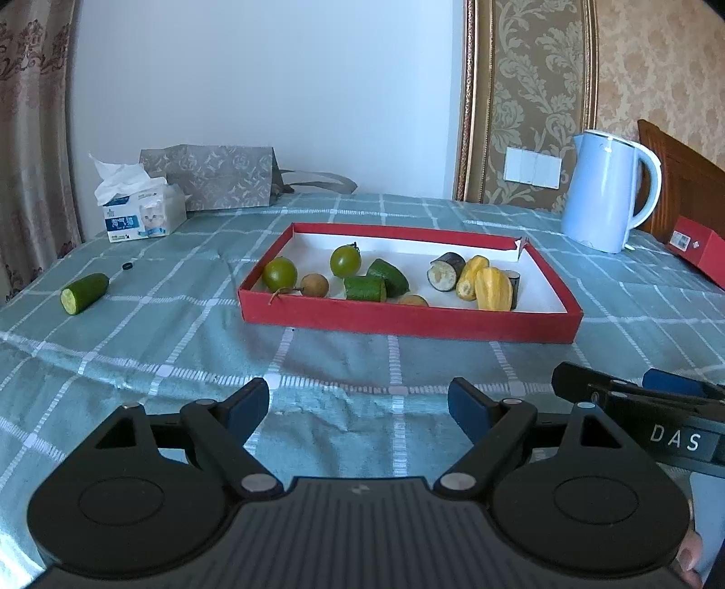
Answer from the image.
How far off is the blue kettle located at (605,193) from whoever took this picture?
a) 19.8 inches b) 28.3 inches
a
Tell me the distance between the camera and the grey paper bag located at (212,177).
a) 8.2 inches b) 13.7 inches c) 22.7 inches d) 5.0 inches
c
I'd like the distance from the camera to the red tray located at (408,319).
a) 23.4 inches b) 10.8 inches c) 50.5 inches d) 108.9 inches
b
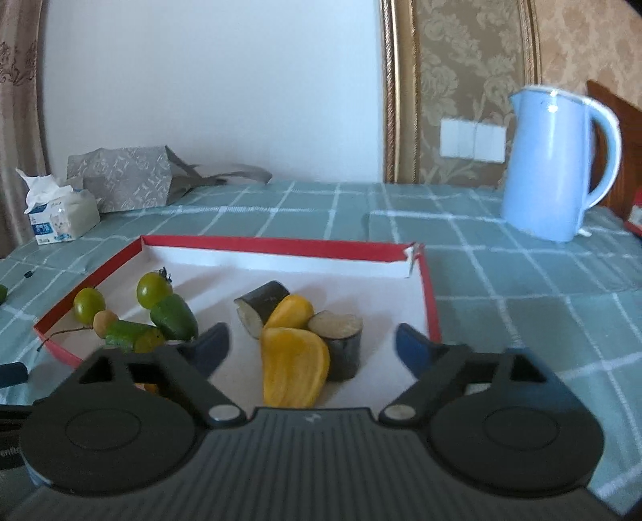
How far off is the red tray located at (428,297) from whoever took this picture?
a) 15.5 inches b) 8.2 inches c) 4.4 inches
b
Tell me the distance between the camera and the spot at (373,36).
a) 49.0 inches b) 22.8 inches c) 33.5 inches
b
I'd like the distance from the camera to the spot at (155,78).
a) 37.4 inches b) 26.5 inches
b
